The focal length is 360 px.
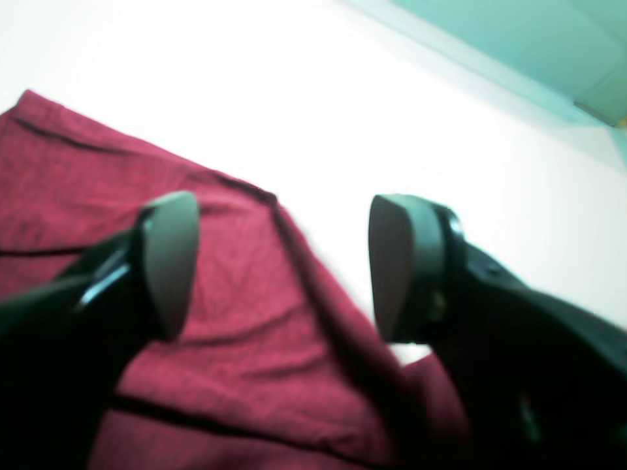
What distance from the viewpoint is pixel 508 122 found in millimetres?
486

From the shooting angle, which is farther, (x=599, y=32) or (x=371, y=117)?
(x=599, y=32)

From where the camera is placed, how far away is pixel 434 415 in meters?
0.227

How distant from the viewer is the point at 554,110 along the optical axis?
22.31 inches

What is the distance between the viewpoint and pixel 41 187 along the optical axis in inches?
7.74

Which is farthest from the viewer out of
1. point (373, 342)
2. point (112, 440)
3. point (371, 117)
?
point (371, 117)

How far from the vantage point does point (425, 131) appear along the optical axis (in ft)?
1.289

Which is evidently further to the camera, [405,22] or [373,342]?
[405,22]

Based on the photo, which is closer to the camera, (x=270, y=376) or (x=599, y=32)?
(x=270, y=376)

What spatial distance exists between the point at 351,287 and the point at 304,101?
184 millimetres

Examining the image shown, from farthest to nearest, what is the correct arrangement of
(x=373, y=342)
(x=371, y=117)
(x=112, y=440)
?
(x=371, y=117) > (x=373, y=342) > (x=112, y=440)

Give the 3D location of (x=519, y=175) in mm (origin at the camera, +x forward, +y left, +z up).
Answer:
(430, -238, 69)

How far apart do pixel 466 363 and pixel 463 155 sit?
363 mm

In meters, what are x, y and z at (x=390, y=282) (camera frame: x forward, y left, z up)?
(0.093, -0.020, -0.012)

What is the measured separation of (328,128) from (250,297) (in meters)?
0.181

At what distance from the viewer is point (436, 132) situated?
1.316 ft

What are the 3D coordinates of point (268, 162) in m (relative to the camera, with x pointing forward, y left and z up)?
(0.277, 0.036, 0.056)

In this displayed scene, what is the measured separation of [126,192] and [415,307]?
7.80 inches

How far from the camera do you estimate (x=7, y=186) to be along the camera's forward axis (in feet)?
0.618

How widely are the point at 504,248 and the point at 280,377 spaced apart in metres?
0.258

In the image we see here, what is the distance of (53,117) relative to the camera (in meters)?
0.218

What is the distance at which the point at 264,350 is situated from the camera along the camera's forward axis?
0.209 metres

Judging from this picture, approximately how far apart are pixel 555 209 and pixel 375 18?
327 millimetres
